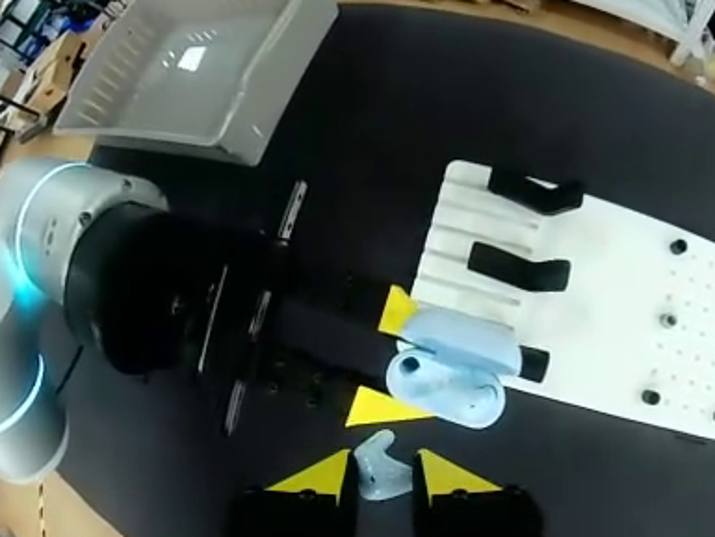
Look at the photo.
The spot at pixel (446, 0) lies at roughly 123.0 cm from the camera.
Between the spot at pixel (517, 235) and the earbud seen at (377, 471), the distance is 22.3 cm.
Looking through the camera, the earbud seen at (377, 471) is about 10.0 cm away.
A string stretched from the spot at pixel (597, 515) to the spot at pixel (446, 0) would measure 160.0 cm.
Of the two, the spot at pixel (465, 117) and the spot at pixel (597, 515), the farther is the spot at pixel (465, 117).
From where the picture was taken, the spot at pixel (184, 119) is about 40.7 cm away.
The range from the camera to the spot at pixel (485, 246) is 25.5 cm.
